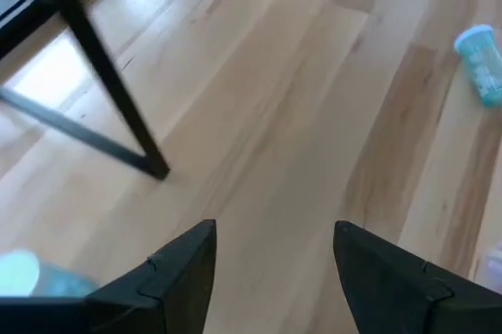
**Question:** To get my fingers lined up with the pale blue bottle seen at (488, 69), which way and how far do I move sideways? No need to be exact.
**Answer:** right by 7 inches

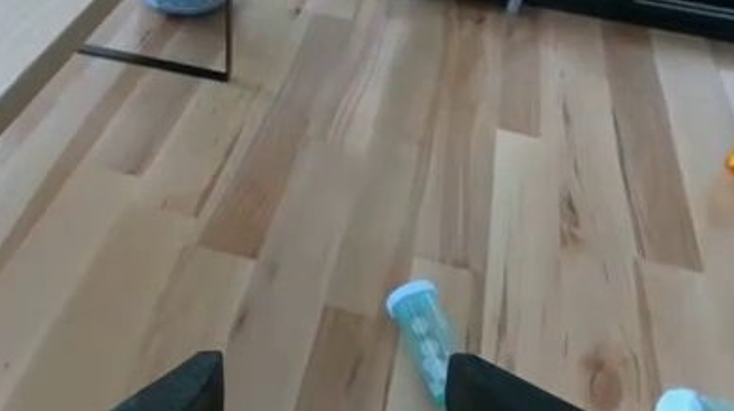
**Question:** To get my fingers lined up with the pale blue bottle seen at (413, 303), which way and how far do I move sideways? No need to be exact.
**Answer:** right by 2 inches

